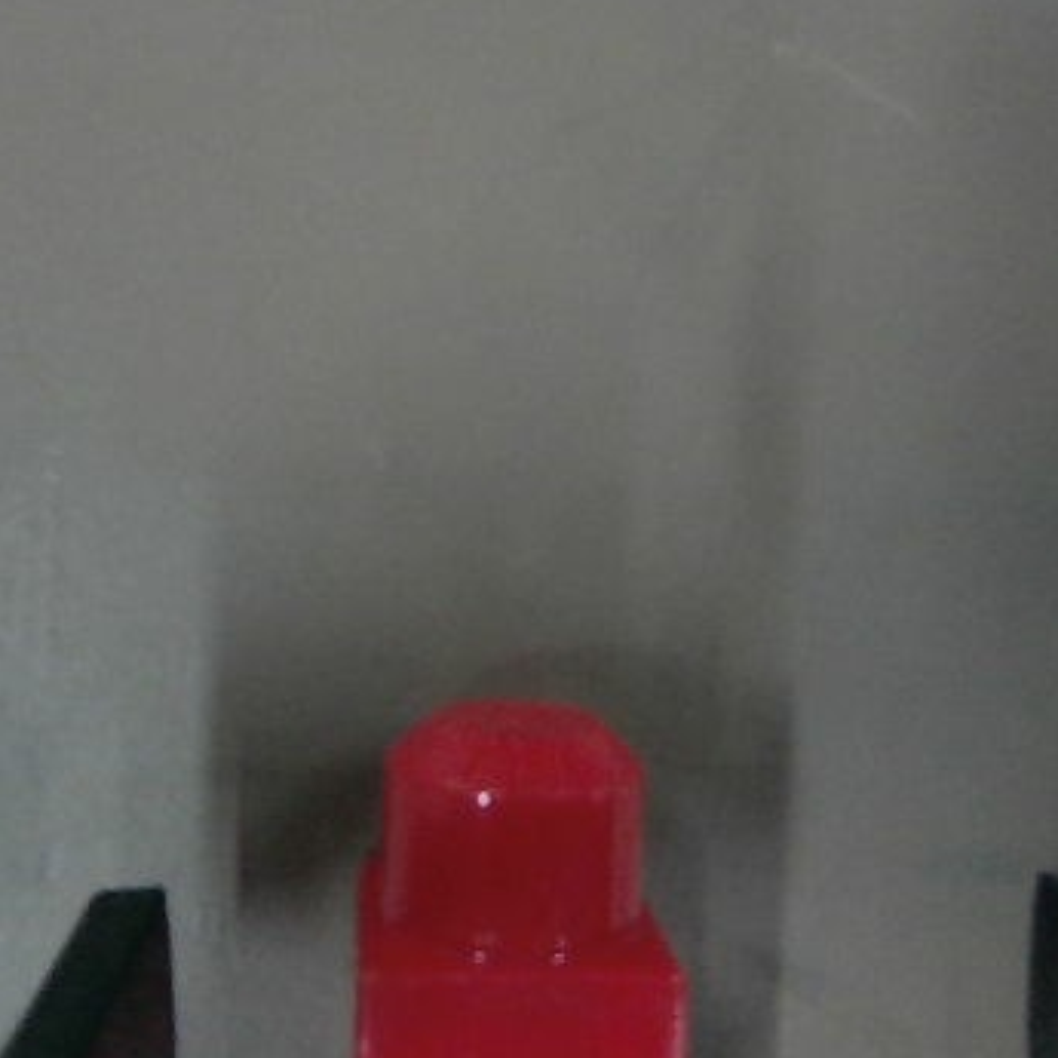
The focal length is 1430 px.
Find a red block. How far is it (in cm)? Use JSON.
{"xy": [519, 970], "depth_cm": 13.5}
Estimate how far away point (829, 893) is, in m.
0.167
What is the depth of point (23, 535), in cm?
15.7
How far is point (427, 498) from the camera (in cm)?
16.1
